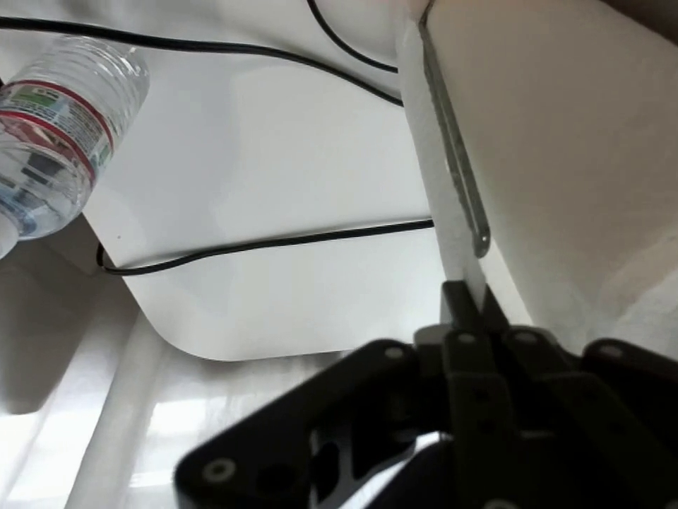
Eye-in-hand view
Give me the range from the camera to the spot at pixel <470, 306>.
145 mm

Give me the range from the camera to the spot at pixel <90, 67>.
337 mm

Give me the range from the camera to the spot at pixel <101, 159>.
315 mm

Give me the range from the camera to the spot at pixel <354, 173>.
464 mm

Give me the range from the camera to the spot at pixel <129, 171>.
467 mm

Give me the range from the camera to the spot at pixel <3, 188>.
266 mm

